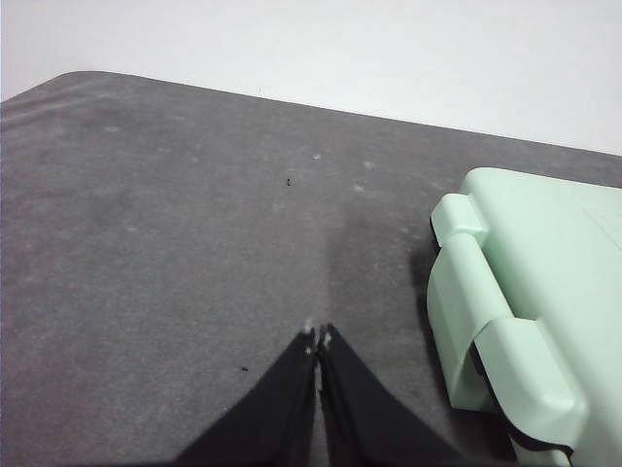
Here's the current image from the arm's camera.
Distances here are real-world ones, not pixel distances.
range the spot at (192, 86) to the spot at (242, 452): 69 cm
more distant: the spot at (192, 86) or the spot at (242, 452): the spot at (192, 86)
range to the spot at (440, 107): 70 cm
the spot at (381, 170) distance from viewpoint: 53 cm
